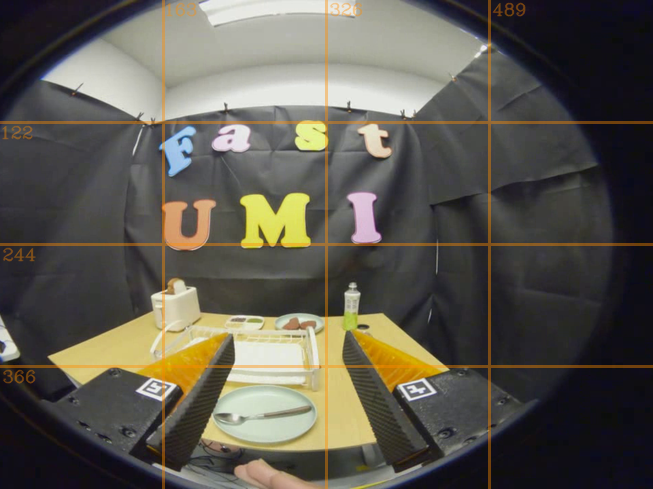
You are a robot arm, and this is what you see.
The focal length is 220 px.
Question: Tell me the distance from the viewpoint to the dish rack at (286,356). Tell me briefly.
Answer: Roughly 53.4 cm from the viewpoint.

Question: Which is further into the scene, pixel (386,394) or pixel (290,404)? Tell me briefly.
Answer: Farther: pixel (290,404)

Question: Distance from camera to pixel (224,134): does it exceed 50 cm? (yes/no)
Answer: Yes

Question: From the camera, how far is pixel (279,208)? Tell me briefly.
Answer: 107.5 cm, roughly.

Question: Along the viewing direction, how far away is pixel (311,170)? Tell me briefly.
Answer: About 111.1 cm.

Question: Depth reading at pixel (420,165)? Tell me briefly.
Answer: The camera is 116.6 cm from pixel (420,165).

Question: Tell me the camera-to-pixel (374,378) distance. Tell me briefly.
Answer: Pixel (374,378) sits about 8.3 cm away.

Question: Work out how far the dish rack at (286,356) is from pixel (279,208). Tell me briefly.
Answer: Around 80.0 cm, point to point.

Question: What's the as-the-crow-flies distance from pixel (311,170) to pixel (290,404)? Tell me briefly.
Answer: It comes to 114.3 cm.

